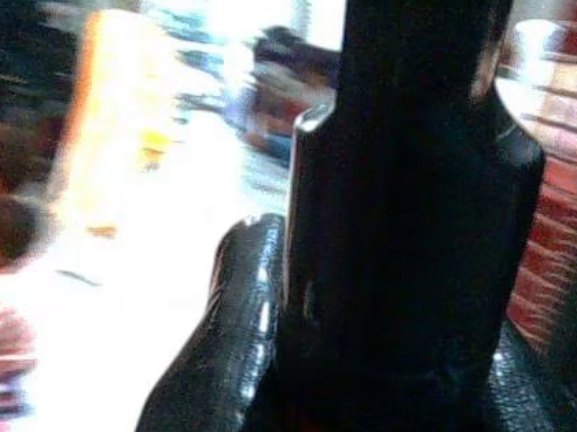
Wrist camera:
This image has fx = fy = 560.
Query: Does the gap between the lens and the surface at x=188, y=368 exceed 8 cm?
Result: No.
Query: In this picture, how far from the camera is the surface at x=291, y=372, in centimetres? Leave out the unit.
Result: 6.0
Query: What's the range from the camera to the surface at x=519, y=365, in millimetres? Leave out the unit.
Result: 61
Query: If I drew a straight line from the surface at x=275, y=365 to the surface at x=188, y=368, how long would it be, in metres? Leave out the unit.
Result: 0.010
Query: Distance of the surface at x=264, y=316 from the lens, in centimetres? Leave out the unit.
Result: 6.7
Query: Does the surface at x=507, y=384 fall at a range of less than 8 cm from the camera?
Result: Yes.
